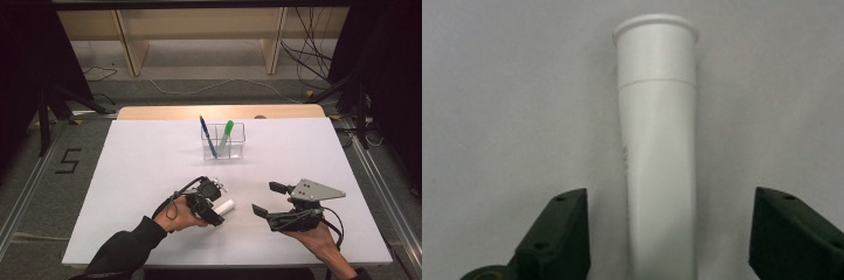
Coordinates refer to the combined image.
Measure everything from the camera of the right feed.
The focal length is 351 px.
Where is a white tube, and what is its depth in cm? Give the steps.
Position in the image: (659, 198)
Edges: (626, 173), (694, 173)
Size in pixels = 694 - 626 = 68 px
Real size ≈ 1.9 cm
Distance = focal length * real size / size in pixels = 351 * 1.9 / 68 = 9.8 cm
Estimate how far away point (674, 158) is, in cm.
9.8
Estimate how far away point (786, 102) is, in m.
0.13
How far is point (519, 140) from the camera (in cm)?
11.5
